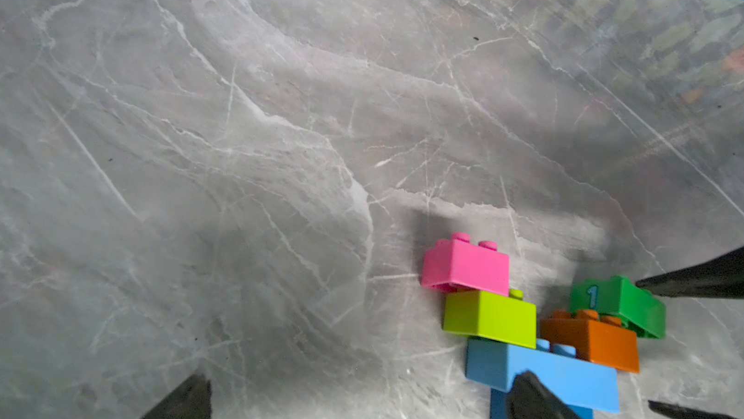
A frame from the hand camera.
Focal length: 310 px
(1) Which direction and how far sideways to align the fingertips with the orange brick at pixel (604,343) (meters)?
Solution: 0.119 m to the right
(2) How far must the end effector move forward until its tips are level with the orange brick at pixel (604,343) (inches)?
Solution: 1.9 in
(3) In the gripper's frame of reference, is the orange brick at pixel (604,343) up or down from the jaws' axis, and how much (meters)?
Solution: 0.036 m down
